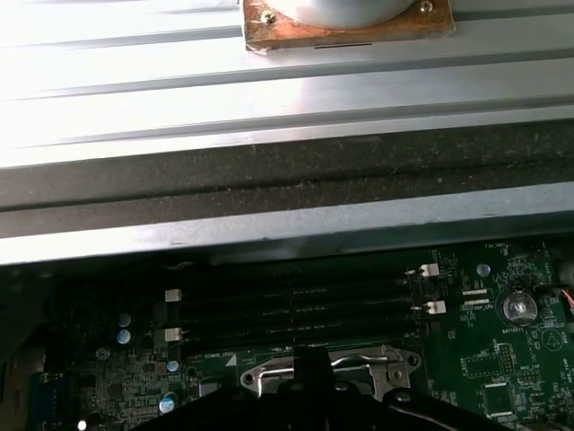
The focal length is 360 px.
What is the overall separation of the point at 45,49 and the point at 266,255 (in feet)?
0.78

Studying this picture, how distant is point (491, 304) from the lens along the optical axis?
210 mm

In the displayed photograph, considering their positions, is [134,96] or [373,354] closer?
[373,354]

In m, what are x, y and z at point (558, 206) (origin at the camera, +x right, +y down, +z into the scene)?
(0.053, -0.003, 0.069)

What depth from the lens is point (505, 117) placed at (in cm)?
25.7

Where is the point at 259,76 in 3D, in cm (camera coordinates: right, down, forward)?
(-1.9, -10.6, 26.1)

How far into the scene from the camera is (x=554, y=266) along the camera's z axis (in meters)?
0.21

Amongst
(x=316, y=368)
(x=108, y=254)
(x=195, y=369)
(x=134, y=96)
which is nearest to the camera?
(x=108, y=254)

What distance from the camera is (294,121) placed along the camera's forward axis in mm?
255

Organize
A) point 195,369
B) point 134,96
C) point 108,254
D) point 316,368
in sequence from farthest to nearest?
1. point 134,96
2. point 195,369
3. point 316,368
4. point 108,254

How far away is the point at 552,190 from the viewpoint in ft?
0.23

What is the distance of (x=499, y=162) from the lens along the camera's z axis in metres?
0.07

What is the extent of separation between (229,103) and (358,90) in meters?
0.10

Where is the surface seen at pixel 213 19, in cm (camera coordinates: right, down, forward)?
(-5.6, -15.5, 27.2)

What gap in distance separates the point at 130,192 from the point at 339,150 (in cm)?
4.0

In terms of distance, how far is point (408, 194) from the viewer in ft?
0.22

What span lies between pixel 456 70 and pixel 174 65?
21.1 centimetres

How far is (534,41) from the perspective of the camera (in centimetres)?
26.9

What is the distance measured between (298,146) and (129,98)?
0.773ft

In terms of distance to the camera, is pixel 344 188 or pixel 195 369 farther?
pixel 195 369

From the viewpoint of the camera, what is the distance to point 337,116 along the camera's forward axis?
0.26 meters

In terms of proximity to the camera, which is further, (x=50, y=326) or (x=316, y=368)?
(x=50, y=326)

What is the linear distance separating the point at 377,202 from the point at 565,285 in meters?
0.21
